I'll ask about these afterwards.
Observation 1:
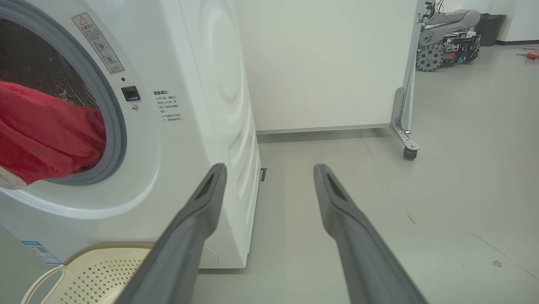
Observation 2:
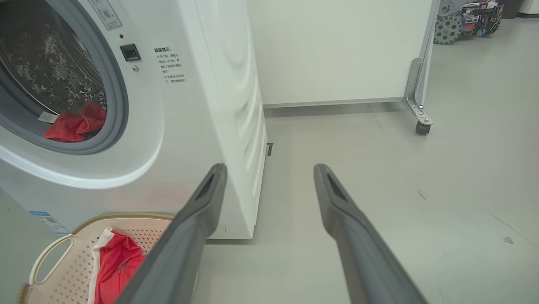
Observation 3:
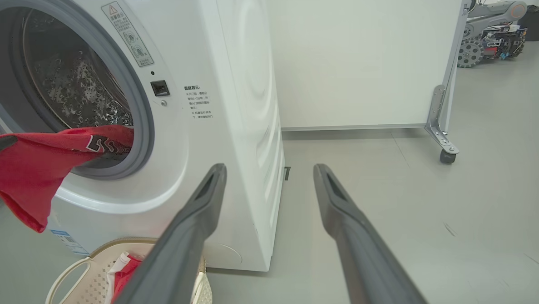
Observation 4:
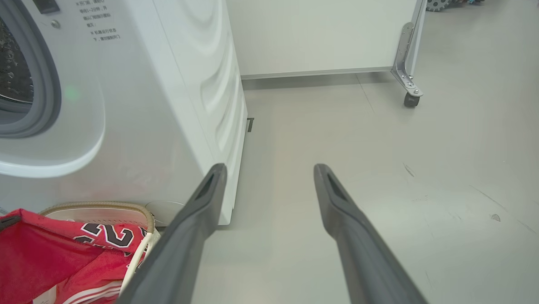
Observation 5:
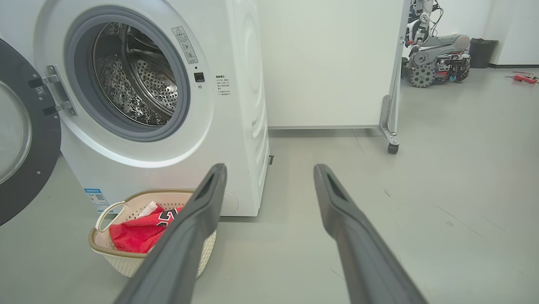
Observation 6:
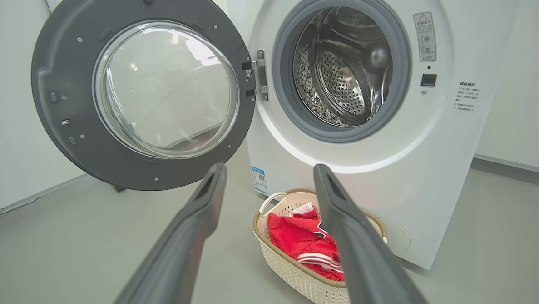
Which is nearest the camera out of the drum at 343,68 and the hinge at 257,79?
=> drum
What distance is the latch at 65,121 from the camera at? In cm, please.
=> 38.0
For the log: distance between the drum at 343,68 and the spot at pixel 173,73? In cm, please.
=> 38.9
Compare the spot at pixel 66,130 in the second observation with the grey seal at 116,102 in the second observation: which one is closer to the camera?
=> grey seal at 116,102 in the second observation
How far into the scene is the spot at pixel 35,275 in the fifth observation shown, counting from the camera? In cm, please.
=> 57.6
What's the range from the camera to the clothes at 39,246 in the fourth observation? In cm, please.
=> 33.3
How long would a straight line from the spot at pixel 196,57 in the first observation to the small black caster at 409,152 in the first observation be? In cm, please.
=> 85.5
